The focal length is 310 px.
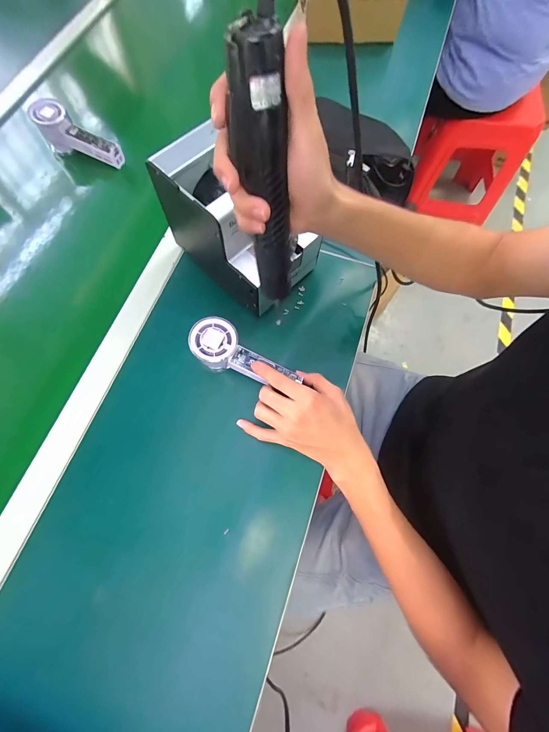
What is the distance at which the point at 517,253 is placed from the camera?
324mm

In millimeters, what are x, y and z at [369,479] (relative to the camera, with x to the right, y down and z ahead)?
(106, 127, 347)

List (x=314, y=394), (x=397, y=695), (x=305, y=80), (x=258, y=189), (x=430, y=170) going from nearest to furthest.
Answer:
1. (x=305, y=80)
2. (x=258, y=189)
3. (x=314, y=394)
4. (x=397, y=695)
5. (x=430, y=170)

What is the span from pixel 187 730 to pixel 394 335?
120.5cm

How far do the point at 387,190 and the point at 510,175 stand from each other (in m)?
1.07

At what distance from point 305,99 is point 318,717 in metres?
1.67

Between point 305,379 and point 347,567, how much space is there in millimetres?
315

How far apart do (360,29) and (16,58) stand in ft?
3.63

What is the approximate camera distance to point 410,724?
90.1 cm

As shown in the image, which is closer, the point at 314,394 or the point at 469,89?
the point at 314,394

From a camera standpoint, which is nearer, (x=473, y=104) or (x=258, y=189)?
(x=258, y=189)

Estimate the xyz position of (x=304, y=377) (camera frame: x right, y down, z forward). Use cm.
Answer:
(3.8, 1.5, 39.4)

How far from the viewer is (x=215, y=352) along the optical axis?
1.219 feet

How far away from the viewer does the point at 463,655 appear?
29.9cm

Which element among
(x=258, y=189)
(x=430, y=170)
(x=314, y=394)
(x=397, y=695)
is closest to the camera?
(x=258, y=189)

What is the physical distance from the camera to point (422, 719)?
91.4cm

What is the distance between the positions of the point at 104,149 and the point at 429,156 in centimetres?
126.2

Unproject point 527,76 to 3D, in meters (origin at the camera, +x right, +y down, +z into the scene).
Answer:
(0.754, -0.862, 0.923)

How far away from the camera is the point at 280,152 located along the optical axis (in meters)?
0.23

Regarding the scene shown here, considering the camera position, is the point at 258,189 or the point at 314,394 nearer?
the point at 258,189

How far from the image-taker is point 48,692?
1.003 feet

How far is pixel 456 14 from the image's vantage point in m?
0.85

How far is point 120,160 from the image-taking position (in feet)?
1.80
